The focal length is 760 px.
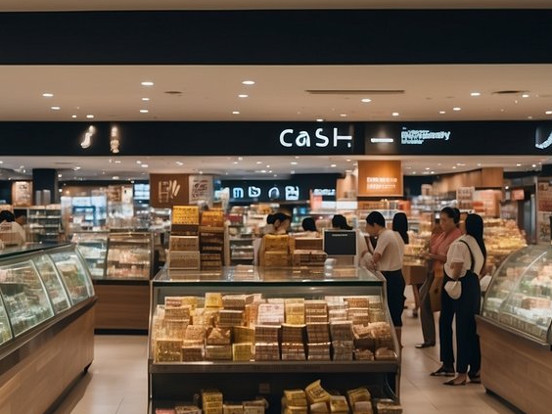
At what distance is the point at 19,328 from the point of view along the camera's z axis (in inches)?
204

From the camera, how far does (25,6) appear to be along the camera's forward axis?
6.92m

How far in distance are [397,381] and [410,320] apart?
31.4 ft

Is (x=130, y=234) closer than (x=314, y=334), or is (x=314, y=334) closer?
(x=314, y=334)

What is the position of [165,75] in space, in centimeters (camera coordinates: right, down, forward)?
(-118, -139, 807)

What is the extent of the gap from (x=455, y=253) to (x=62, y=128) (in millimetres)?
7620

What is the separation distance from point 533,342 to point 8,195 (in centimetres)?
2536

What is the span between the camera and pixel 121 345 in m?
9.76

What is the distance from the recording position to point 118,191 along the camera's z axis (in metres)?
22.9

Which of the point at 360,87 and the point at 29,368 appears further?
the point at 360,87

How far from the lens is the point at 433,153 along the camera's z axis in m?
13.2

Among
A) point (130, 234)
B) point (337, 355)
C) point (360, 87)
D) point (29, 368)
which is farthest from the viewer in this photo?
point (130, 234)

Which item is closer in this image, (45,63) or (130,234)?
(45,63)

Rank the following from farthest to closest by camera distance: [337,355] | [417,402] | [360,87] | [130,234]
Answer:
[130,234]
[360,87]
[417,402]
[337,355]

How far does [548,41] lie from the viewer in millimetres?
7601

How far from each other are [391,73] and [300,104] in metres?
2.66

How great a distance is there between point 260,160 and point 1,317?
11845 mm

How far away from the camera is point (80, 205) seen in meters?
24.1

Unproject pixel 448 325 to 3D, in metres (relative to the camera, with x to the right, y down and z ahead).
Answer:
(1.77, 1.24, 8.19)

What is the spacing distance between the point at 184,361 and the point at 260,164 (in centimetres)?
1595

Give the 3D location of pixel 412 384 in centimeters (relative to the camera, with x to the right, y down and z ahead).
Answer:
(132, 175, 768)

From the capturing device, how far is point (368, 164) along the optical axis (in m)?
14.9

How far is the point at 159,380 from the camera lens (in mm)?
3794
